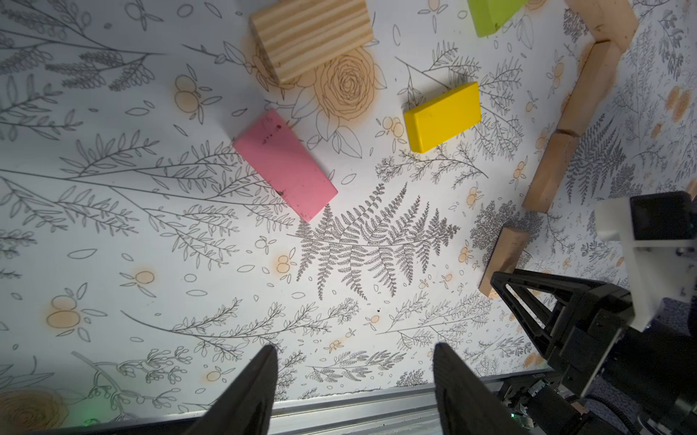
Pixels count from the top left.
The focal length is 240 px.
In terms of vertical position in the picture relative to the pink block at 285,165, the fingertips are further down.
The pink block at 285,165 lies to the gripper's left.
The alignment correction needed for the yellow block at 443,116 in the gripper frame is 65 mm to the right and 68 mm up.
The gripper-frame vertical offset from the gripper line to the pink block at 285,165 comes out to 49 mm up.
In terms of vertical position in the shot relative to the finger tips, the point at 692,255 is further up.
